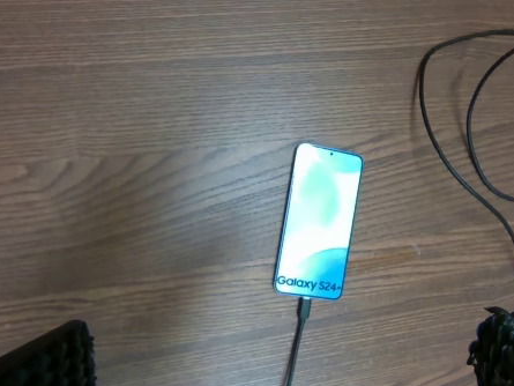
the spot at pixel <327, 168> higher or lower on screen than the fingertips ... Higher.
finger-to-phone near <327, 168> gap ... 0.32 m.
